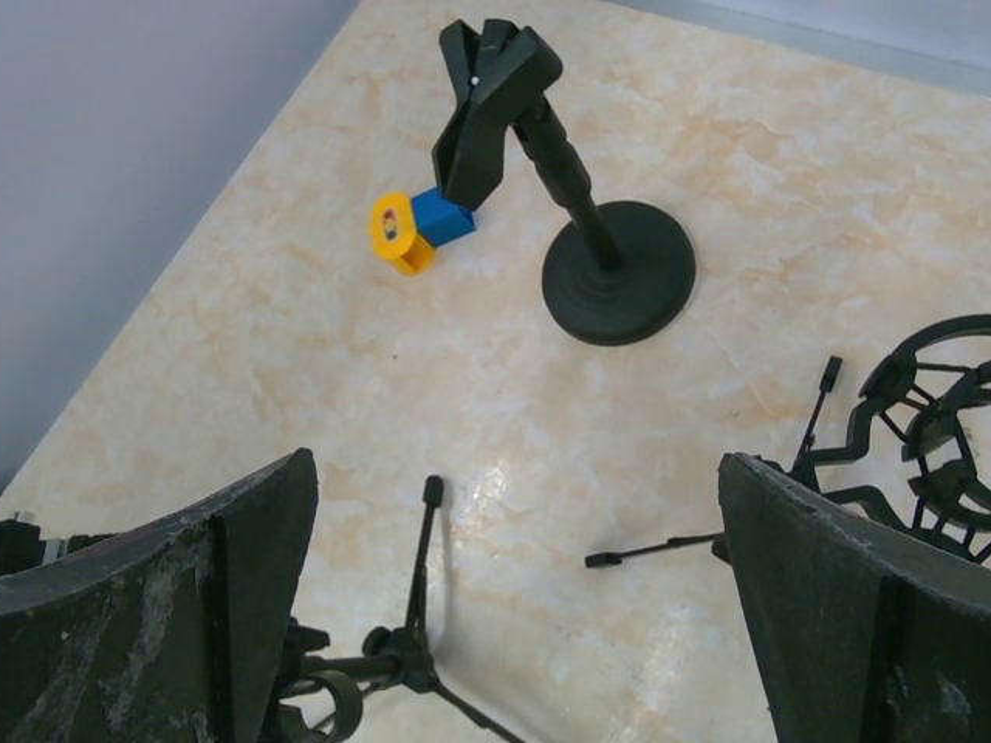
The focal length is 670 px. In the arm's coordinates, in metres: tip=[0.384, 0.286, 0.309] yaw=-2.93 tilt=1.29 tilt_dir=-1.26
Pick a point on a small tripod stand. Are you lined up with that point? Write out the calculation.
Small tripod stand: at (395, 664)
Where the gripper would land if it went straight down: (687, 589)
Gap right in the image ≈ -0.177 m
Gap up in the image ≈ -0.042 m
Image right, in the arm's axes = (cos(yaw), sin(yaw)) = (cos(-2.93), sin(-2.93)) = (-0.978, -0.210)
Image up, in the arm's axes = (-sin(yaw), cos(yaw)) = (0.210, -0.978)
Move = gap right × image right + gap up × image up = -0.177 × (-0.978, -0.210) + (-0.042) × (0.210, -0.978) = (0.164, 0.078) m
Target = tip + move = (0.384, 0.286) + (0.164, 0.078) = (0.548, 0.364) m
Distance to move = √(0.164² + 0.078²) = 0.182 m
Lined up (within 0.02 m)? 0.182 ≥ 0.02, so no
